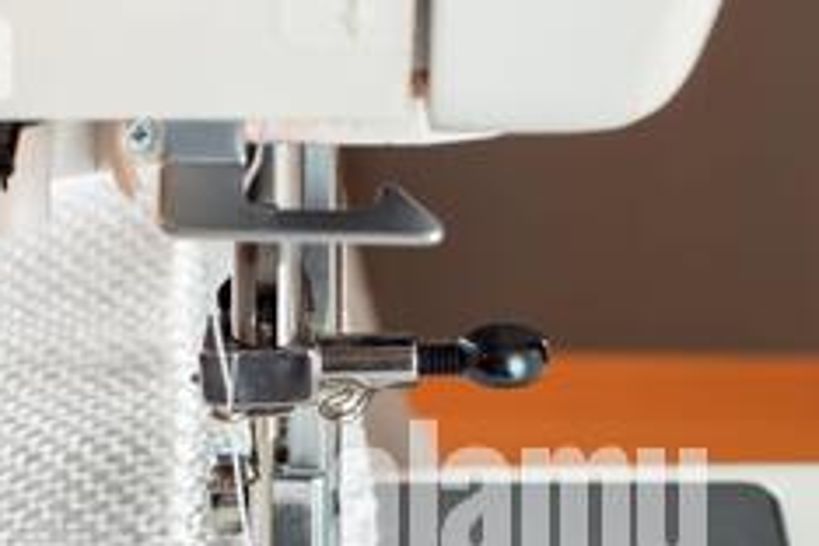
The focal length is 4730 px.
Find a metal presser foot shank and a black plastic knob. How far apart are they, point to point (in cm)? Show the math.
Metal presser foot shank: at (295, 383), depth ≈ 46.1 cm
Black plastic knob: at (491, 358), depth ≈ 47.2 cm
Gap in the image plane ≈ 1.9 cm
Depth gap = 47.2 - 46.1 = 1.1 cm
Distance = sqrt(gap in the image plane^2 + depth gap^2) = sqrt(1.9^2 + 1.1^2) = 2.2 cm
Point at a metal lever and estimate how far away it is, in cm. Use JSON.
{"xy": [362, 365], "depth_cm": 46.7}
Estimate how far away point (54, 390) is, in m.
0.523
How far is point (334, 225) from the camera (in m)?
0.446
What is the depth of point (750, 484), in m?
0.557
